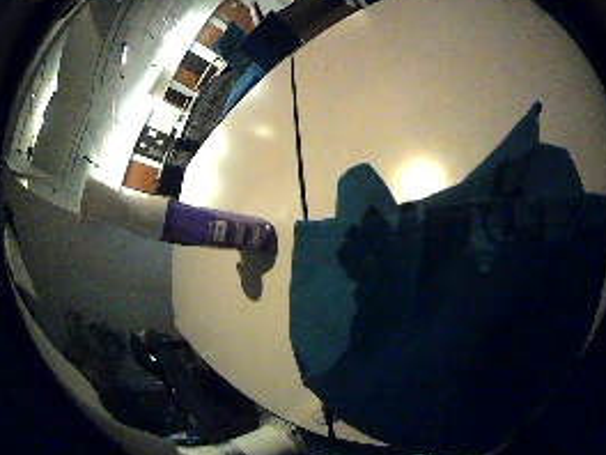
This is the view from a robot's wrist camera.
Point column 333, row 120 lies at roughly 22 cm from the camera.
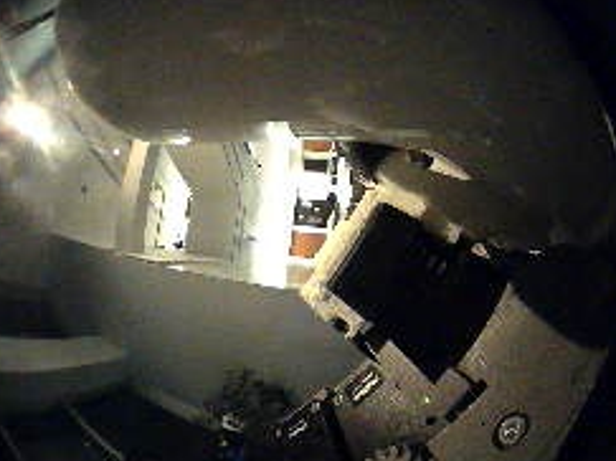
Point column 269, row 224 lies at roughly 521 cm from the camera.
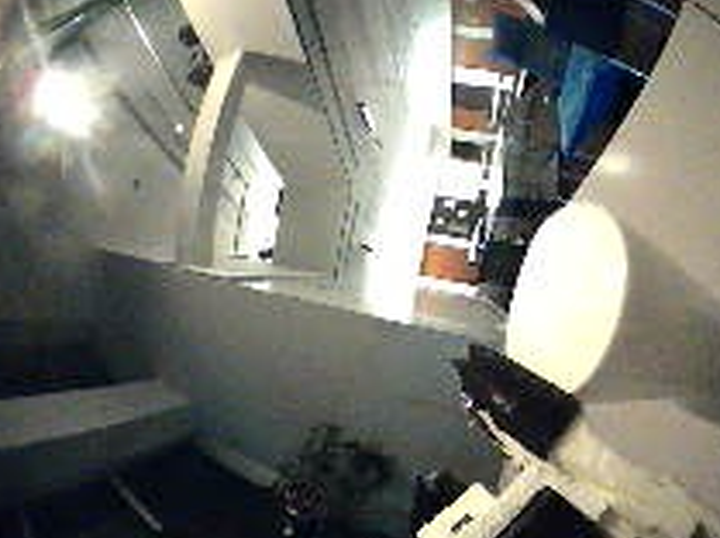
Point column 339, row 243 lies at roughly 390 cm from the camera.
